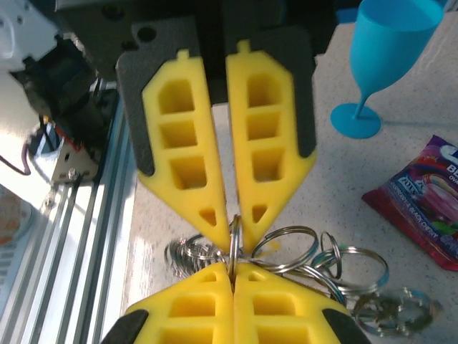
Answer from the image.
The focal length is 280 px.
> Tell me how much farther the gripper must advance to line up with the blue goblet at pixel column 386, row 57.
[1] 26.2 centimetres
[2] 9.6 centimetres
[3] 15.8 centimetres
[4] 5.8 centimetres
1
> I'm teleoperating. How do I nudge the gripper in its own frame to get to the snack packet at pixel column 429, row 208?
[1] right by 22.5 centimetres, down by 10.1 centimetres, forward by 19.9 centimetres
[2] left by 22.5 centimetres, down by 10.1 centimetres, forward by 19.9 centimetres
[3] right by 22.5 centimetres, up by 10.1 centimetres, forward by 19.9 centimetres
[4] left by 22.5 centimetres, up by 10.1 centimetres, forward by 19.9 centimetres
1
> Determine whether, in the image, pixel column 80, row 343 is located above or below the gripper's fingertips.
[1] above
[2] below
2
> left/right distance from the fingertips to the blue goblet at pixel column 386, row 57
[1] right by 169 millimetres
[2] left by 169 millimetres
1
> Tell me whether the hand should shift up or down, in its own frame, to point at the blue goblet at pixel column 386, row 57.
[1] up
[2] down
1
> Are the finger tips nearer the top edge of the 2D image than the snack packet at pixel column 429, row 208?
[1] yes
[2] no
2
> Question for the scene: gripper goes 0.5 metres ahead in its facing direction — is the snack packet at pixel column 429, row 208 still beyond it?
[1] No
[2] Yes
1
